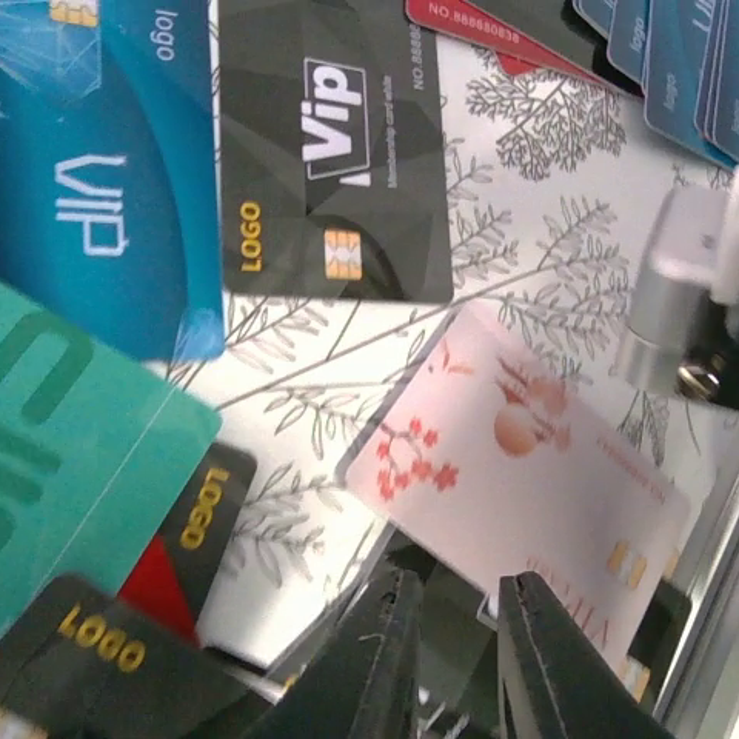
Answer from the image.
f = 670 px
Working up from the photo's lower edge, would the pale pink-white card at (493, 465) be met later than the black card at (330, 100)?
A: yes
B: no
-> B: no
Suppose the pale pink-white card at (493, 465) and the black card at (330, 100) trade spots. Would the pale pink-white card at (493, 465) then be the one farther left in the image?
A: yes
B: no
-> A: yes
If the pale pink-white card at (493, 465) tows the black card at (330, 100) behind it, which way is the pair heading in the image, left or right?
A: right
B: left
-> A: right
